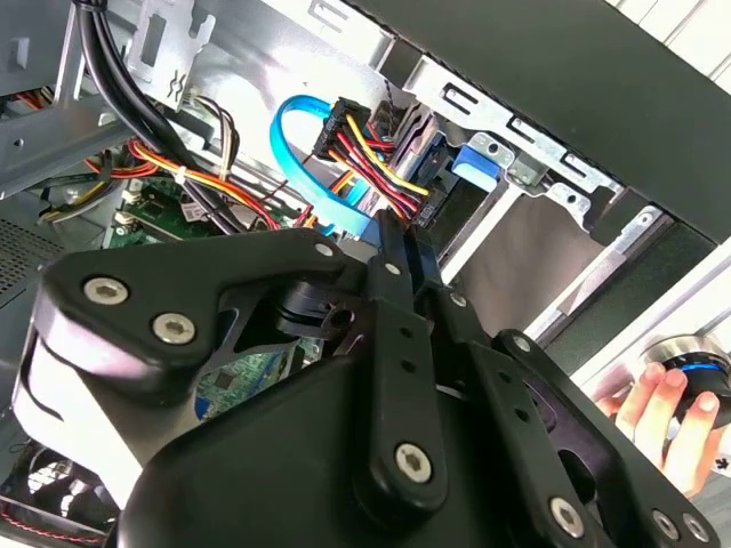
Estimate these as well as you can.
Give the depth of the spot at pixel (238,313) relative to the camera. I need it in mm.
95 millimetres
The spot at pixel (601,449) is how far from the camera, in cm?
9.4 centimetres
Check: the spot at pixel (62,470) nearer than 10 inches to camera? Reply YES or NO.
NO
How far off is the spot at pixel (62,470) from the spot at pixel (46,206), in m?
0.203 metres
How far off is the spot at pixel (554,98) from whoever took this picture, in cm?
13.4 centimetres
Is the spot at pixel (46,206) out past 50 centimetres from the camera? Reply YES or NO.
NO
